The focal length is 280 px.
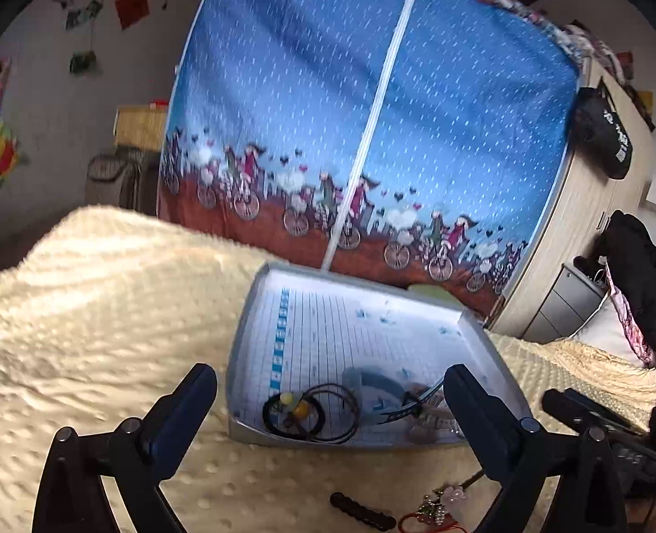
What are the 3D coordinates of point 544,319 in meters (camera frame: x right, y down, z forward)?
(1.032, 0.227, 1.004)

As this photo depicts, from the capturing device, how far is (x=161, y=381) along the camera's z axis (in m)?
0.185

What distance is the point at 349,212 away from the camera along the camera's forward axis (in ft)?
2.928

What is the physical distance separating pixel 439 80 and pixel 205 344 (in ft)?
3.089

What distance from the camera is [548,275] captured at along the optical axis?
0.991 m

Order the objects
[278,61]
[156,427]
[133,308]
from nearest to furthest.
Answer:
[156,427], [133,308], [278,61]

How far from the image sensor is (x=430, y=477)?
18.8 centimetres

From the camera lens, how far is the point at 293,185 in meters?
0.883

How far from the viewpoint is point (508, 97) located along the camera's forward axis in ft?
2.232

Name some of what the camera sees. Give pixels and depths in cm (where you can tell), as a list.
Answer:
- grey tray (245, 335): 26.8 cm
- cream bedspread (87, 290)
- dark hair clip (363, 512): 14.6 cm

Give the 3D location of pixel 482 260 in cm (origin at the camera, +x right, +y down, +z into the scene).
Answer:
(58.4, -3.1, 93.8)

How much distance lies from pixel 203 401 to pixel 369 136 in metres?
0.871

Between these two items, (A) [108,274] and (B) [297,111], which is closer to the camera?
(A) [108,274]

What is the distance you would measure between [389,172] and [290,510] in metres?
0.867

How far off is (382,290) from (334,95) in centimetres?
68.2

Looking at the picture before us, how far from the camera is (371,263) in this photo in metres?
0.981

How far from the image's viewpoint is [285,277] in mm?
389
